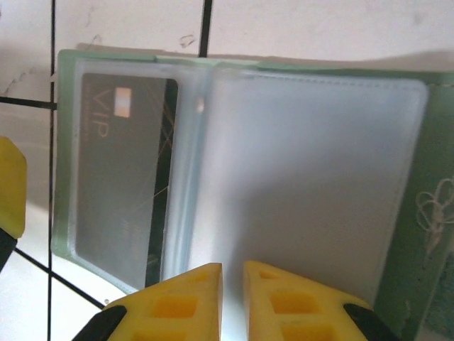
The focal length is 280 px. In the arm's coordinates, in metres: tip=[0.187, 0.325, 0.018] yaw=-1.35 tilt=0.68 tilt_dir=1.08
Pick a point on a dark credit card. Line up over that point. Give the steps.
Dark credit card: pixel (126, 110)
Going straight down, the gripper lands at: (243, 269)
Gap right in the picture ≈ -0.055 m
Gap up in the picture ≈ 0.062 m
Picture right, in the arm's axes = (cos(yaw), sin(yaw)) = (cos(-1.35), sin(-1.35)) = (0.219, -0.976)
Picture up, in the arm's axes = (-sin(yaw), cos(yaw)) = (0.976, 0.219)
Move = gap right × picture right + gap up × picture up = -0.055 × (0.219, -0.976) + 0.062 × (0.976, 0.219) = (0.048, 0.067) m
Goal = tip + move = (0.187, 0.325) + (0.048, 0.067) = (0.235, 0.392) m
Distance to move = √(0.048² + 0.067²) = 0.082 m
Lined up already (within 0.02 m)? 0.082 ≥ 0.02, so no
